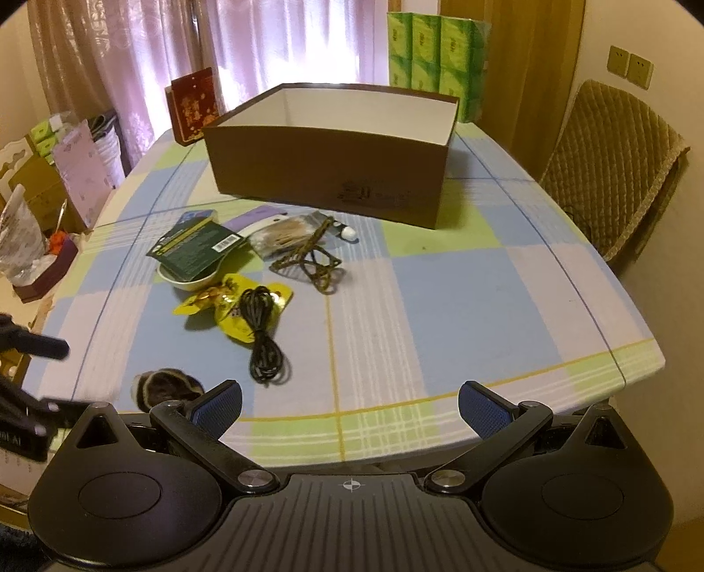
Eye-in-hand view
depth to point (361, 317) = 32.3 cm
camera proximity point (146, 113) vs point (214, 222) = point (214, 222)
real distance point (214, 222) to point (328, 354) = 23.0 cm
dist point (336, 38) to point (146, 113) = 104.8 cm
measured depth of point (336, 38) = 119.7 cm
